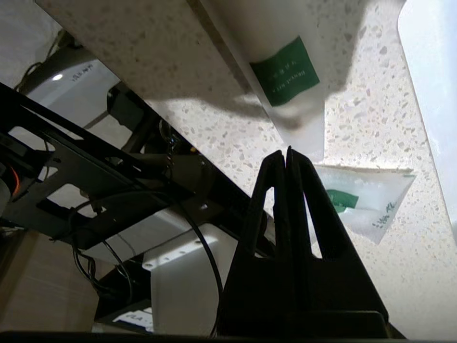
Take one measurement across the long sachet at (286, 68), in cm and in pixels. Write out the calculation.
Physical size ≈ 3.9 cm
Endpoints: (249, 85), (323, 53)
Size in the image = √((323 - 249)² + (85 - 53)²) = 81 px
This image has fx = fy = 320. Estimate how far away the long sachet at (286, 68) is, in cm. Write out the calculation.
Depth = focal length × physical size / size in the image = 320 × 3.9 / 81 = 15.4 cm
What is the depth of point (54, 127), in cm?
27.5
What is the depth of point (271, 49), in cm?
14.1
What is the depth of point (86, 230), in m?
0.372
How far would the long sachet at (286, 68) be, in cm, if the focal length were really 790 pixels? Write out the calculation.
Depth = focal length × physical size / size in the image = 790 × 3.9 / 81 = 38.0 cm
